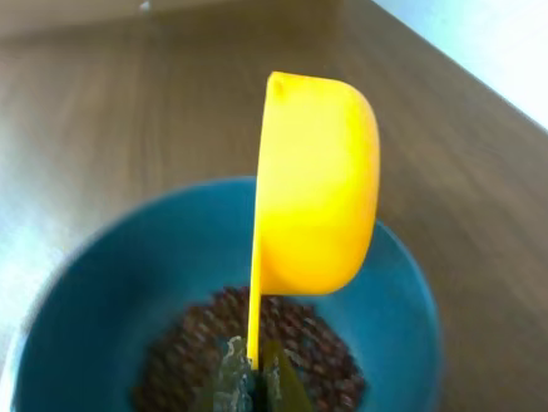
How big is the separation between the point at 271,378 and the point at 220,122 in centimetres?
43.5

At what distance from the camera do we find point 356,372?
0.662 ft

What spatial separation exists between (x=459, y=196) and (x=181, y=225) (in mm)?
253

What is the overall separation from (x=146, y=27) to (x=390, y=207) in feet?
2.087

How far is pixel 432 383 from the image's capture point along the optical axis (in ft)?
0.474

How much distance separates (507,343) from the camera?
0.851 feet

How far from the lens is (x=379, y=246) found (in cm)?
19.7

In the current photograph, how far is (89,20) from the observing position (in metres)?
0.815

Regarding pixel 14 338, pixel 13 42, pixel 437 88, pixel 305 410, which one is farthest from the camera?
pixel 13 42

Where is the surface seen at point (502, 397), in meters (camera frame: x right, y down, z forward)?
(0.131, 0.110, 0.236)

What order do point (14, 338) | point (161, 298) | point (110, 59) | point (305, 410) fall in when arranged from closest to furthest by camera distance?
point (305, 410) < point (161, 298) < point (14, 338) < point (110, 59)

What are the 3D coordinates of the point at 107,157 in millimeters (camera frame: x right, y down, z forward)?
(-184, -53, 443)

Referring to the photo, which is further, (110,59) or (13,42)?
(13,42)

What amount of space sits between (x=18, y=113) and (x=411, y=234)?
1.732ft

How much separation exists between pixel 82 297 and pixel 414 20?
637 mm

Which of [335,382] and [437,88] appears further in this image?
[437,88]

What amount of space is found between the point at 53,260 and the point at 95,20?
2.185ft

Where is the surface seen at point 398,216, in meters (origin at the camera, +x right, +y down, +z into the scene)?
(0.105, 0.009, 0.349)

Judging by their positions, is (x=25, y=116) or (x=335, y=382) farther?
(x=25, y=116)

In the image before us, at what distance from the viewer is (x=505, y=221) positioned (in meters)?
0.337

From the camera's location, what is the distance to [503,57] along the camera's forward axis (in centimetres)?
46.8

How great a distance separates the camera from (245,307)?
0.238 m

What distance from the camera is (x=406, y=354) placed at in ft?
0.559
